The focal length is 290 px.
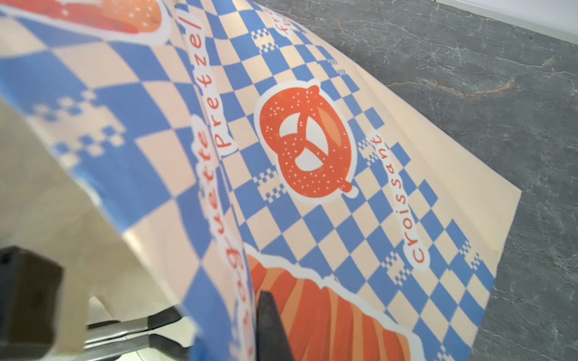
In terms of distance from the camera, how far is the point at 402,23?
45.6cm

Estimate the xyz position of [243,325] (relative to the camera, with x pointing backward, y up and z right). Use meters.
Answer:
(-0.078, -0.035, -0.012)

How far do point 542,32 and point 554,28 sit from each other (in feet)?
0.08

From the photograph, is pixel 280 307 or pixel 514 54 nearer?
pixel 280 307

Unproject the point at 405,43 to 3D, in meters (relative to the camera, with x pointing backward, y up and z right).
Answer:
(-0.443, 0.199, 0.174)

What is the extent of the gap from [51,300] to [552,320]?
1.412ft

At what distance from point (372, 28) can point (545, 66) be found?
24.0 cm

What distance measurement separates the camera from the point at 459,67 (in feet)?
1.42

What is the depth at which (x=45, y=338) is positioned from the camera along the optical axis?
9.3cm

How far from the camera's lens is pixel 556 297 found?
347mm

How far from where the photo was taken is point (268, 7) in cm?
46.4

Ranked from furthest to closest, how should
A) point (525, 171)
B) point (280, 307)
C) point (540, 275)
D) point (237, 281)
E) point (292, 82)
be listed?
point (525, 171)
point (540, 275)
point (292, 82)
point (280, 307)
point (237, 281)

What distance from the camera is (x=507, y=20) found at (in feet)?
1.52

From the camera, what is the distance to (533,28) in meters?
0.46

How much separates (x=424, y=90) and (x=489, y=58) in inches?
4.39

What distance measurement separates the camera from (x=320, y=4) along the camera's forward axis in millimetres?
466

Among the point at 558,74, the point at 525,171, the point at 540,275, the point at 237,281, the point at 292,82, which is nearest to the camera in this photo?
the point at 237,281

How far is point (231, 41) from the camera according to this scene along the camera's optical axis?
166 millimetres

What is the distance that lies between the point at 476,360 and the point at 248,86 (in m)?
0.34

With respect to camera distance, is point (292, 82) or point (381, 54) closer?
point (292, 82)

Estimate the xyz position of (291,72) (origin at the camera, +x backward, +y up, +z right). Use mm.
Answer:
(-189, 69, 1)

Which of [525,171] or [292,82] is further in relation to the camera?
[525,171]

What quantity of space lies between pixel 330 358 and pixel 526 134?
413mm
